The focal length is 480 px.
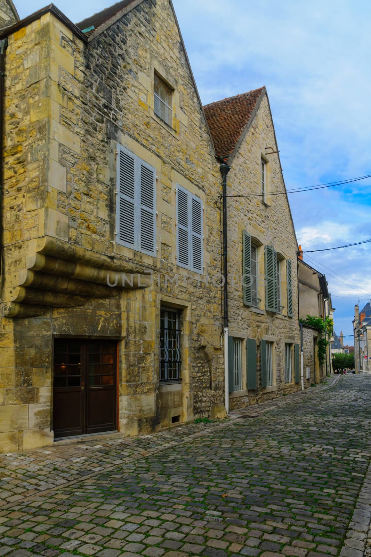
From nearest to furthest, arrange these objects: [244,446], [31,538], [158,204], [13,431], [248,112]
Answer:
[31,538] < [13,431] < [244,446] < [158,204] < [248,112]

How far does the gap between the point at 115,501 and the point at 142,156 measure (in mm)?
5724

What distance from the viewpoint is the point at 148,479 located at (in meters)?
5.32

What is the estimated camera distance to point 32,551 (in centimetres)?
348

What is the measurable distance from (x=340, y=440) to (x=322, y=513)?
11.9 ft

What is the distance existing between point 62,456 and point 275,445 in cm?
313

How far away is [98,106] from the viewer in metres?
7.32

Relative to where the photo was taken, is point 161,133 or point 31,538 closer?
point 31,538

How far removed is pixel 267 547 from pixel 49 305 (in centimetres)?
425

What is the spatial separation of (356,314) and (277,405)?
69.5m

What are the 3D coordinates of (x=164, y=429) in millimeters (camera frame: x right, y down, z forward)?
(-376, 2670, 8422)

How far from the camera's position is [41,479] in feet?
17.3

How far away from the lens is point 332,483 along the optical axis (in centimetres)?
518

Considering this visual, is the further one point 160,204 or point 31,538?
point 160,204

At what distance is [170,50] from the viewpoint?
962 centimetres

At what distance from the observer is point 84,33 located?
7.08 metres

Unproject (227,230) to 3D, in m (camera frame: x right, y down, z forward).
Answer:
(1.06, -1.21, 11.92)

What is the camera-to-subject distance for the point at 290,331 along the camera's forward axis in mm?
17031

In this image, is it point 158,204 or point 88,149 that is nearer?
point 88,149

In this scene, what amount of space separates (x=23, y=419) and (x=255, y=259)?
9.64 metres

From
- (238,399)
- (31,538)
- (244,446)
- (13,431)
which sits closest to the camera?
(31,538)

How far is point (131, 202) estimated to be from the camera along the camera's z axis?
797cm

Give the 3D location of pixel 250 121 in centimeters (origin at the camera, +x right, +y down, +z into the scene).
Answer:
(195, -472, 1428)
